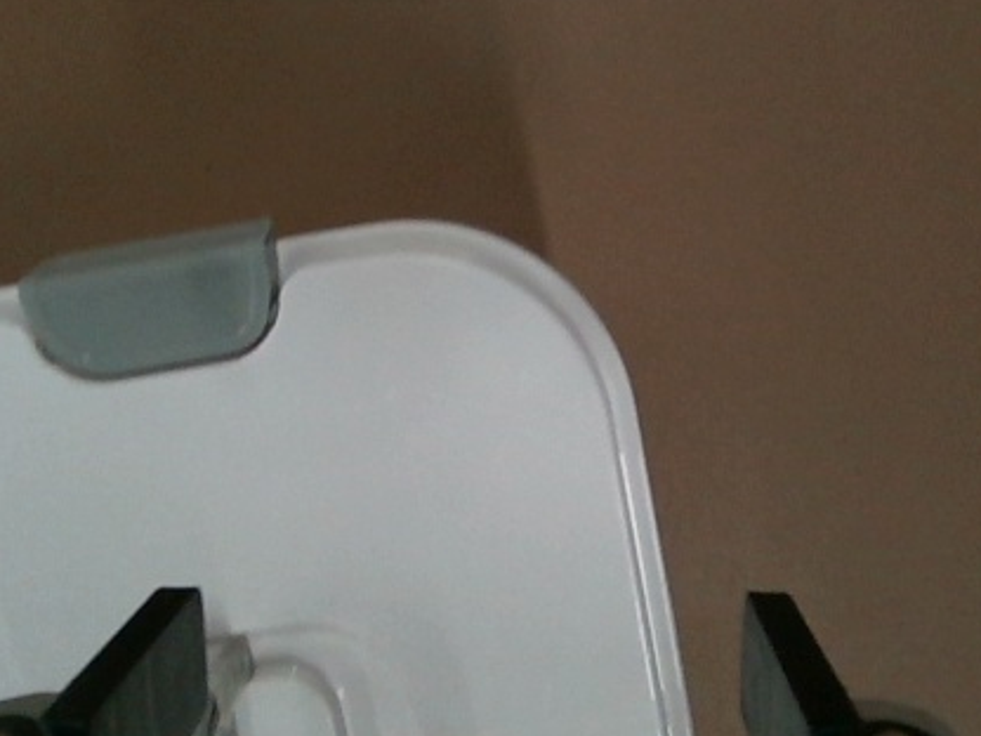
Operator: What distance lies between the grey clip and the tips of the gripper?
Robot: 12.1 cm
